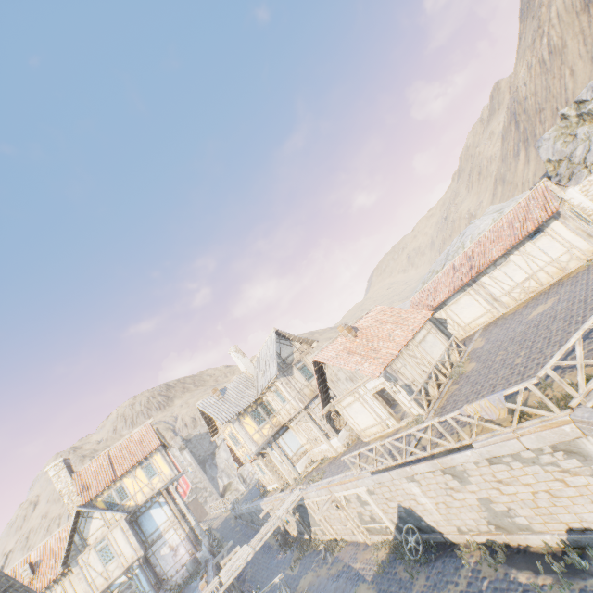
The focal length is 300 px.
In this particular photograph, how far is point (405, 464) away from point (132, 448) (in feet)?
86.0

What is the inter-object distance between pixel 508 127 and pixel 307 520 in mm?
82837

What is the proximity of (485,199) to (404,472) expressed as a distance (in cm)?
8560

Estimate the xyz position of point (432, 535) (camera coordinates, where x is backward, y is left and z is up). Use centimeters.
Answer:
(-1233, -564, -992)

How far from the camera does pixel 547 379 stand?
31.2 ft

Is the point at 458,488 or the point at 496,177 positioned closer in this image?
the point at 458,488

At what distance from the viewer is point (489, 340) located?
55.3 ft

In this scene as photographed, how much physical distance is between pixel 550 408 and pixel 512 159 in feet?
231

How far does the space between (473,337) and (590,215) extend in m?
9.36

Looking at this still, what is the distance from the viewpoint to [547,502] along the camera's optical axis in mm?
8484

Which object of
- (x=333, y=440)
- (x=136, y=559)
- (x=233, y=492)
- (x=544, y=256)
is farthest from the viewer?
(x=233, y=492)

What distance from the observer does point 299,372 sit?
2305 cm

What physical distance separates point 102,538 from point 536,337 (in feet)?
106

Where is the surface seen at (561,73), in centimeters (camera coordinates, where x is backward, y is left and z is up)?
(-4184, -3746, 3145)

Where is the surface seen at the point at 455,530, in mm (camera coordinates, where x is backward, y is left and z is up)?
(-11406, -6113, -9000)

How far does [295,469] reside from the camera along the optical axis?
77.5ft

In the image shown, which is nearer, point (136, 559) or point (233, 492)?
point (136, 559)

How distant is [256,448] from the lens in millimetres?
22953

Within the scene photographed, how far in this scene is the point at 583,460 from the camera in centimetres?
741

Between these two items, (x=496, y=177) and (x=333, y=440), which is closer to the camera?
(x=333, y=440)

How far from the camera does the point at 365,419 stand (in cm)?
1798

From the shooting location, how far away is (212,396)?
25.9m

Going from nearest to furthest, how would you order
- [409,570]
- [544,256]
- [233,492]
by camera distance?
[409,570], [544,256], [233,492]
